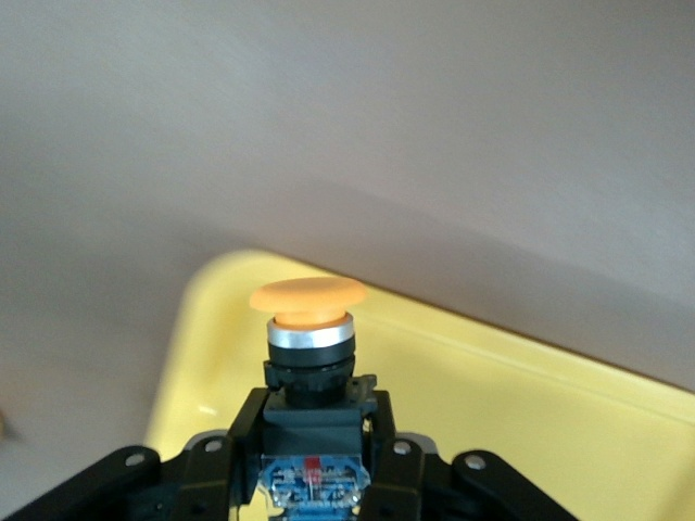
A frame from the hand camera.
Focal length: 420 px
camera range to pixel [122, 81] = 21 centimeters
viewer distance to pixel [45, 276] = 23 centimeters
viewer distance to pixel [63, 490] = 10 centimeters
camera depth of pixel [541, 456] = 25 centimeters
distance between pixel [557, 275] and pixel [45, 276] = 28 centimeters
